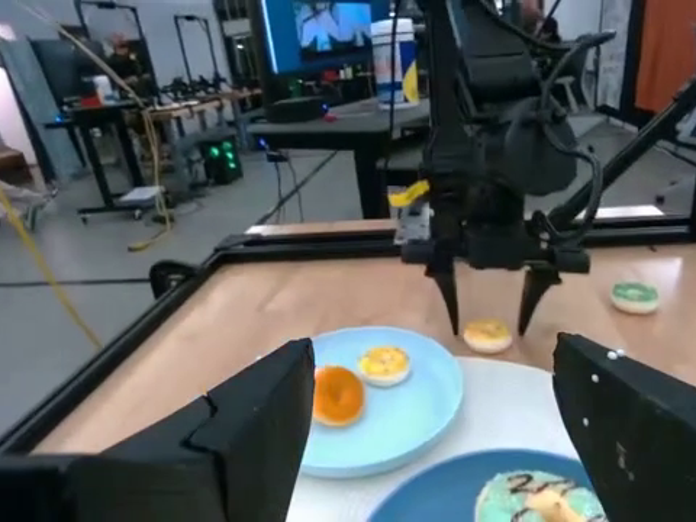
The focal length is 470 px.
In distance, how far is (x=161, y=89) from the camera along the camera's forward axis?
457.8cm

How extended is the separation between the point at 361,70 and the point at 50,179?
4.823 meters

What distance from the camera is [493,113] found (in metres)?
0.400

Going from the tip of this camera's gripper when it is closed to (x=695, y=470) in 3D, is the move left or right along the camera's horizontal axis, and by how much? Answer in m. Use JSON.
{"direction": "right", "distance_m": 0.028}

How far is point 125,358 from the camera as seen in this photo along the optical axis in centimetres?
55.3

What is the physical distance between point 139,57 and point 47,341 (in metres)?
3.242

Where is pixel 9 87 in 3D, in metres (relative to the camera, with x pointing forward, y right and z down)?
(5.003, -3.402, -1.748)

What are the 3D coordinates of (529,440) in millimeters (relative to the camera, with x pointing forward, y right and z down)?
(350, 141, 139)

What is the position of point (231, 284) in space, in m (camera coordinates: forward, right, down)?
(0.702, -0.169, 0.035)

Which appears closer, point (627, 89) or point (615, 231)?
point (615, 231)

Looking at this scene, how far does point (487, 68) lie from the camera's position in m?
0.415

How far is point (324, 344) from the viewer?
481 millimetres

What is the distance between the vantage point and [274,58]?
3.828ft

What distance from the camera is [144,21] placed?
4808 mm

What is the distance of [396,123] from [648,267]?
0.650 meters

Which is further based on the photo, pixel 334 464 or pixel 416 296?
pixel 416 296

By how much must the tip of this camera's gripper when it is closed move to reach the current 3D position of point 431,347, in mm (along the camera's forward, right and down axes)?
(342, 62, 64)

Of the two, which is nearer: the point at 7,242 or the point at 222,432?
the point at 222,432

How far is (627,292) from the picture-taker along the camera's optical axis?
511mm

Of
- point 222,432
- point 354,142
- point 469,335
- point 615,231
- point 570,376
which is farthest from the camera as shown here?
point 354,142

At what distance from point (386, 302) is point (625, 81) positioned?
5.105 meters

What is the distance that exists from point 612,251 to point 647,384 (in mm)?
659

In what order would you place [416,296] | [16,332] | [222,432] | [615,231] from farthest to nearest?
1. [16,332]
2. [615,231]
3. [416,296]
4. [222,432]

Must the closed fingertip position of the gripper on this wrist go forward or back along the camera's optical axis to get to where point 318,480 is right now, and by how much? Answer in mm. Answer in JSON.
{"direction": "forward", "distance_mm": 240}

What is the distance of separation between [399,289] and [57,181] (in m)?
5.526

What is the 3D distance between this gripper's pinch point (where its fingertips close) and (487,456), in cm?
23.8

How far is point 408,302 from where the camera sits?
1.920 ft
